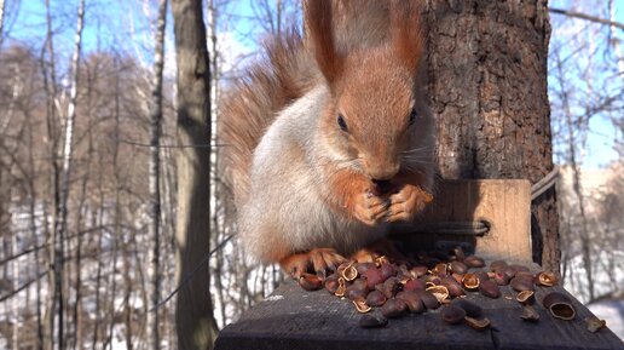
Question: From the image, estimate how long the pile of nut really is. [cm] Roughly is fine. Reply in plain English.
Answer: close to 16 centimeters

